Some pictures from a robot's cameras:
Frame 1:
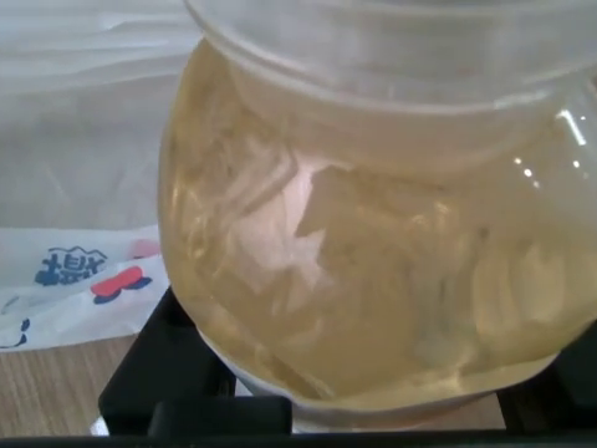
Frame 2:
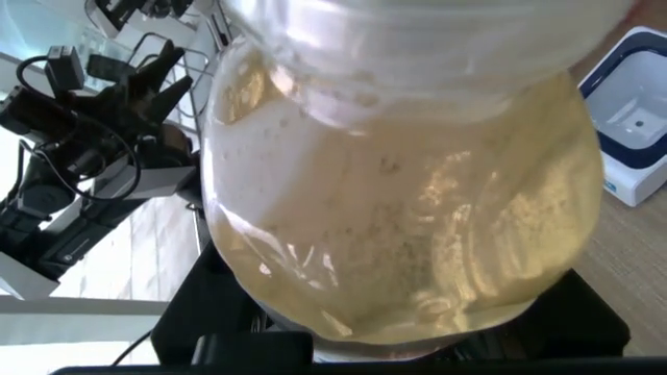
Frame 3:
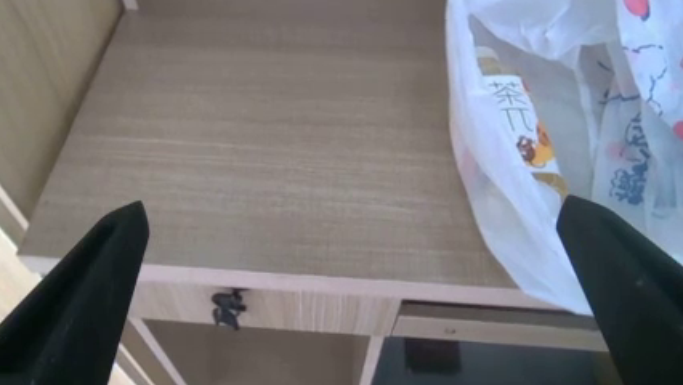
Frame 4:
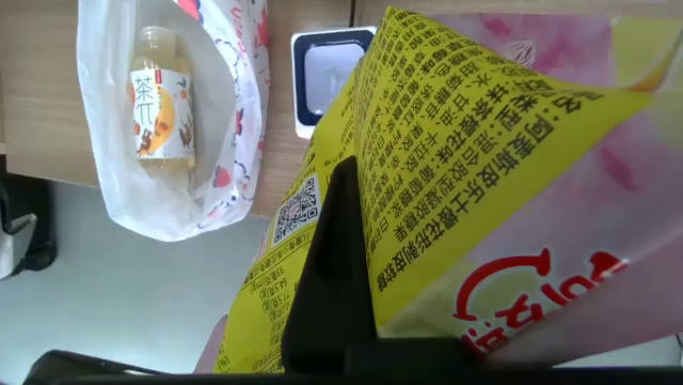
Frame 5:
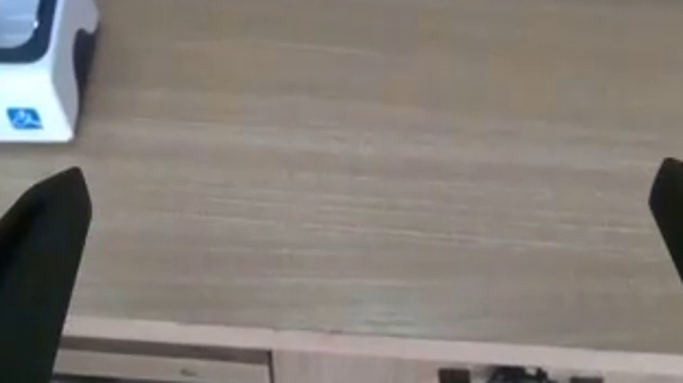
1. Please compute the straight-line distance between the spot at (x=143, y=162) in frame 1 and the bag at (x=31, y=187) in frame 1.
7.4 centimetres
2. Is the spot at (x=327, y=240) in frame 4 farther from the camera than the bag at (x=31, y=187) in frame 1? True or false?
False
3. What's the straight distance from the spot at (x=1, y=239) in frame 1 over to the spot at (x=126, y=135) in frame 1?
10.8 centimetres
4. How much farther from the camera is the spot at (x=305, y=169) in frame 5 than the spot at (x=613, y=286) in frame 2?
14.5 centimetres
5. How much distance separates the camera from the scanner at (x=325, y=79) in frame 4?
35.1 centimetres
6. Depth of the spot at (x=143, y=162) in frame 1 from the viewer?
31.2 centimetres
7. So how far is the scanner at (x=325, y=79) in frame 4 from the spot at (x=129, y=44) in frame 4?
27.0 centimetres
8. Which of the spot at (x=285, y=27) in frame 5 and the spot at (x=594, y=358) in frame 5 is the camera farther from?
The spot at (x=285, y=27) in frame 5
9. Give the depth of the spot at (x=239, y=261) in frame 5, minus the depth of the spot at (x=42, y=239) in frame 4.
-125.5 centimetres
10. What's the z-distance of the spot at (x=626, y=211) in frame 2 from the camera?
30.1 centimetres
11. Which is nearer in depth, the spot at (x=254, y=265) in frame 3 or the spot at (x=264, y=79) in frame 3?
The spot at (x=254, y=265) in frame 3
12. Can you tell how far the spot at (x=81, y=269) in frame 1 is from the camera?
25.6 centimetres
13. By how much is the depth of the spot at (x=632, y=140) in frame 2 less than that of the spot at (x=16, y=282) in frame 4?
154.6 centimetres
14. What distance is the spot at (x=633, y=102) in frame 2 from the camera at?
27.1 centimetres
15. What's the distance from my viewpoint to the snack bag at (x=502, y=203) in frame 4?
5.7 centimetres
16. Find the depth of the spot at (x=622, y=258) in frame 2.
29.5 centimetres
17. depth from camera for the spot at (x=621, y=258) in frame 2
29.5 centimetres
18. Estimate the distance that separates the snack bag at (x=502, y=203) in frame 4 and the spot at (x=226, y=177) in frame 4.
43.5 centimetres
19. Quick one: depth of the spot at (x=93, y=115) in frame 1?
28.4 centimetres
